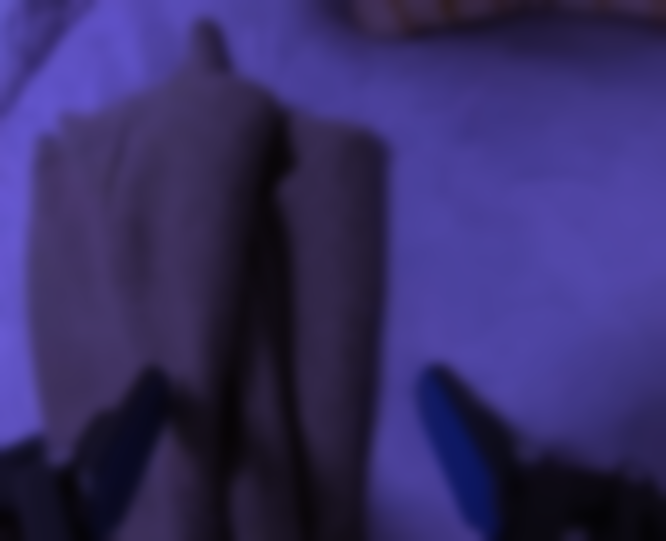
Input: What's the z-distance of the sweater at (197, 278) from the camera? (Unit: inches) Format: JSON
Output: {"estimate_in": 4.7}
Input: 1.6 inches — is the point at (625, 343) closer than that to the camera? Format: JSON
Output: {"estimate": false}
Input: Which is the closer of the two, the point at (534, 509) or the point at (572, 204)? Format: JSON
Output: {"estimate": "point at (534, 509)"}
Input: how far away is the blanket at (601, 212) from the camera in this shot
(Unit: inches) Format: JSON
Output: {"estimate_in": 3.7}
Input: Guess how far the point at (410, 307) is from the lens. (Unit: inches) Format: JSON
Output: {"estimate_in": 4.9}
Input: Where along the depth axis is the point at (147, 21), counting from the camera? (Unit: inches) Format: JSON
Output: {"estimate_in": 8.3}
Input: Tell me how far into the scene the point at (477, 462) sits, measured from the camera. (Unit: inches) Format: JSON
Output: {"estimate_in": 3.0}
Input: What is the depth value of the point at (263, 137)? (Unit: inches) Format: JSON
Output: {"estimate_in": 4.9}
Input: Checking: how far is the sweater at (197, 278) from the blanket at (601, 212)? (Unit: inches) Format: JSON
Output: {"estimate_in": 4.7}
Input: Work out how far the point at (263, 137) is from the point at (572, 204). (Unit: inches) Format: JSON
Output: {"estimate_in": 3.8}
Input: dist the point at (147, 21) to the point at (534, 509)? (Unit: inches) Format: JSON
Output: {"estimate_in": 11.8}
